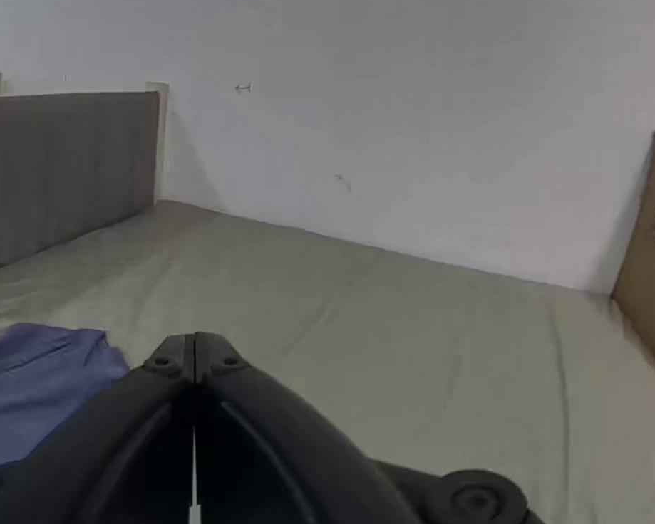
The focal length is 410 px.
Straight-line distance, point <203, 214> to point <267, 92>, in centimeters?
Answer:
About 41.4 cm
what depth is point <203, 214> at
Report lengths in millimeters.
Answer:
About 1169 mm
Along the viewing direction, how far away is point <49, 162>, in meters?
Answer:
About 0.699 m
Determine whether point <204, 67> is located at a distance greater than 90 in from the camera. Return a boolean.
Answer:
False
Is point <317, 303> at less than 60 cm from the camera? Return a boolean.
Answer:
False
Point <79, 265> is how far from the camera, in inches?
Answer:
About 28.8 in
